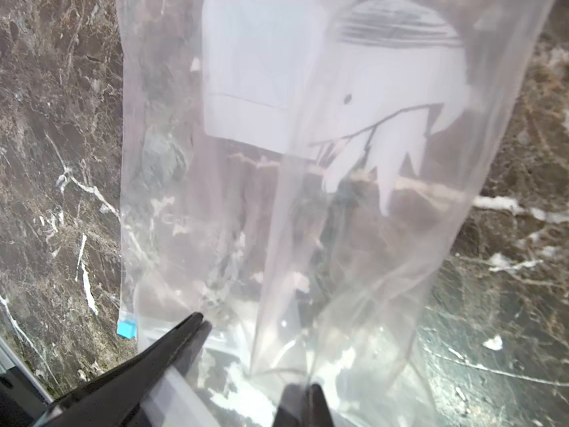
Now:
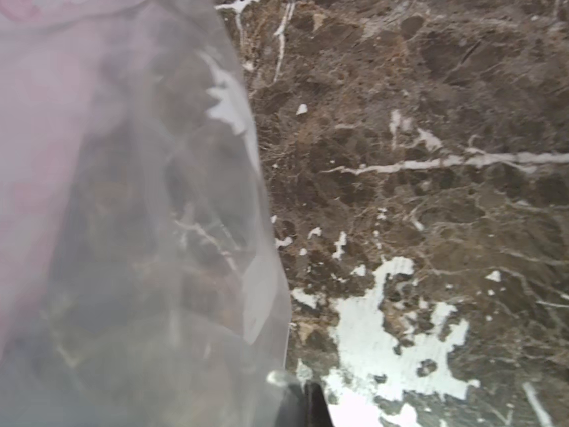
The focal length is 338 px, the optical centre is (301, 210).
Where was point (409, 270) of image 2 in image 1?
[306, 288]
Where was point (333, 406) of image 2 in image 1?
[233, 393]
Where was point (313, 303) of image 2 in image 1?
[214, 299]
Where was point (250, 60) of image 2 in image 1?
out of view
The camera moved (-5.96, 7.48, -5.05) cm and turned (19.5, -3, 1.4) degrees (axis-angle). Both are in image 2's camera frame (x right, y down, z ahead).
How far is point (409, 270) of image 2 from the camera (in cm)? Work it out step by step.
In image 1: (306, 288)
Lens distortion: small
Without the rotation = (306, 288) rotated by (-19.5, 3, -1.4) degrees = (330, 425)
Parallax in y = 425 - 270 = 155 px
Pixels from centre = 425 - 210 = 215 px
Depth = (focal length × move down - pixels from centre × move ahead) / parallax = (338 × 7.48 - 215 × (-5.05)) / 155 = (2528.24 - (-1085.75)) / 155 = 3613.99 / 155 = 23.3 cm
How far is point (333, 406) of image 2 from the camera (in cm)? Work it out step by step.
In image 1: (233, 393)
Lens distortion: small, but non-square pixels can throw off triangulation
Depth by eye ≈ 25.2 cm
